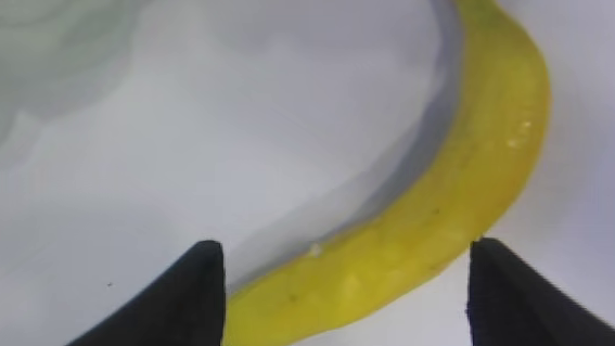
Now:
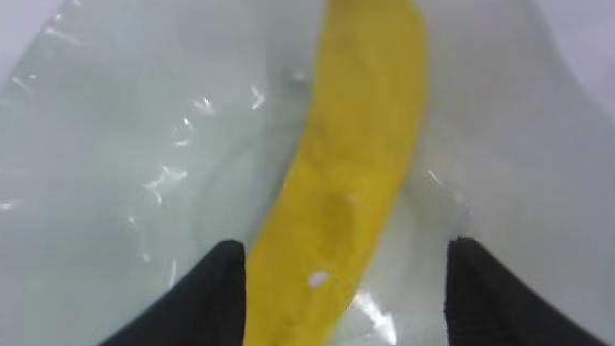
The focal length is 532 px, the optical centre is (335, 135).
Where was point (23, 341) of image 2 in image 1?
out of view
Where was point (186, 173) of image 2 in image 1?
out of view
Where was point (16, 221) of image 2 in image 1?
out of view
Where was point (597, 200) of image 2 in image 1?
out of view
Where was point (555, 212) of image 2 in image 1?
out of view
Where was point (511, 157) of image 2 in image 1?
out of view
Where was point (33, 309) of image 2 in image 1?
out of view
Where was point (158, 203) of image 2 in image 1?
out of view
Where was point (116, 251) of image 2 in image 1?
out of view
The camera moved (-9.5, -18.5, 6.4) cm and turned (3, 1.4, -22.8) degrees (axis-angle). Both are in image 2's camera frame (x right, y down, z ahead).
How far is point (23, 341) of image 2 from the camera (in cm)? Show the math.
Match in image 1: out of view, so can't triangulate
Depth by eye ≈ 18.8 cm
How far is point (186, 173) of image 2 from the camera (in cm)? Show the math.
Match in image 1: out of view, so can't triangulate
Depth by eye ≈ 22.1 cm
